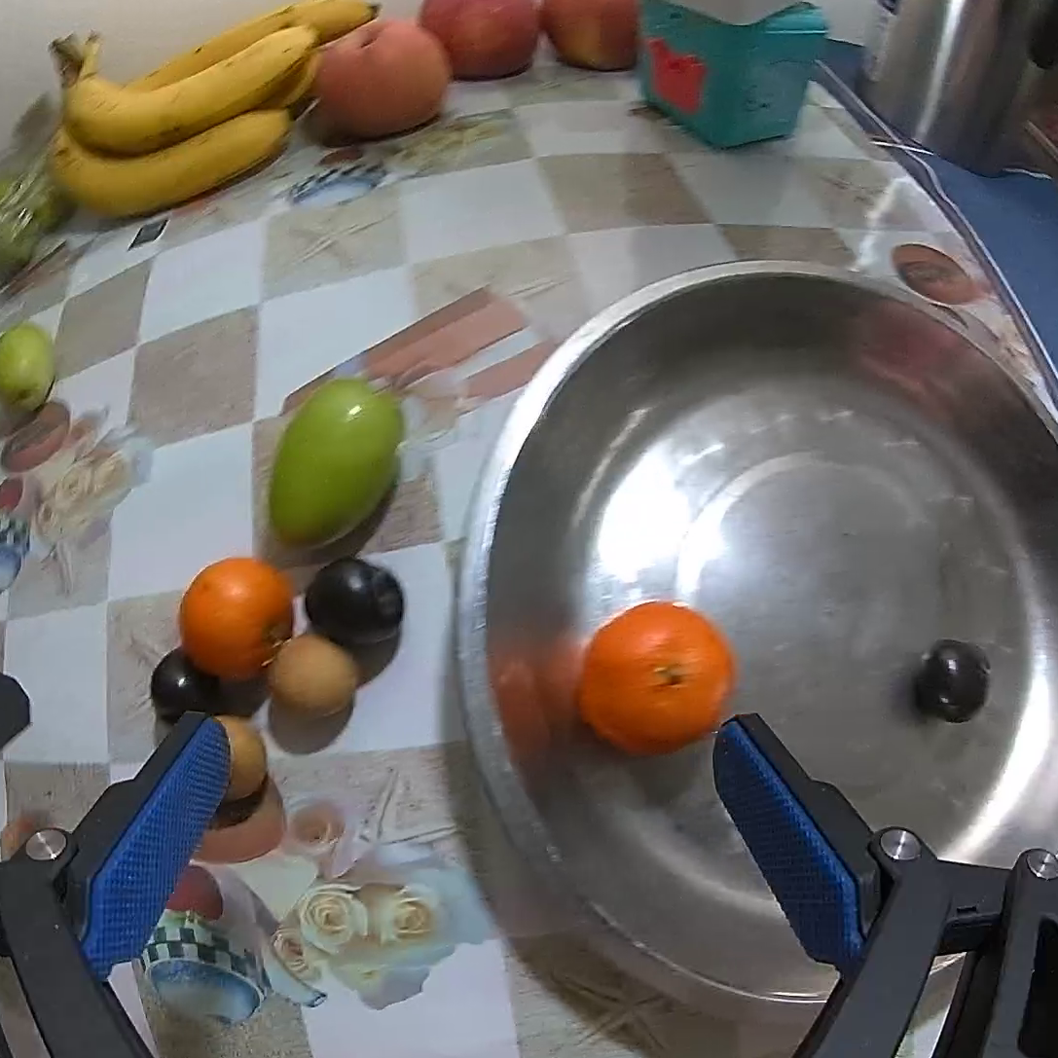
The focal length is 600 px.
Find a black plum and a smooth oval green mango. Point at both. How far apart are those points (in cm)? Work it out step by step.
Black plum: at (353, 600), depth ≈ 16.2 cm
Smooth oval green mango: at (333, 456), depth ≈ 16.8 cm
Difference across the image ≈ 4.1 cm
Depth difference = 16.8 - 16.2 = 0.6 cm
Straight-line distance = √(difference across the image² + depth difference²) = √(4.1² + 0.6²) = 4.1 cm
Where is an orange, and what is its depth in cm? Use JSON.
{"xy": [657, 675], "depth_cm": 13.5}
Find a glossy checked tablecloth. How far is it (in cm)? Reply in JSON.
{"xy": [470, 203], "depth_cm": 23.6}
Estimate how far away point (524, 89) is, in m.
0.27
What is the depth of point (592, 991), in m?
0.14
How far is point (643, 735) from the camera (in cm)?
13.7
